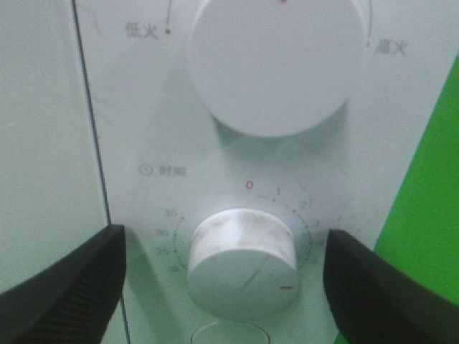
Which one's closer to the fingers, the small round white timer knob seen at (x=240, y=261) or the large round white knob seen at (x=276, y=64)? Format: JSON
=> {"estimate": "small round white timer knob"}
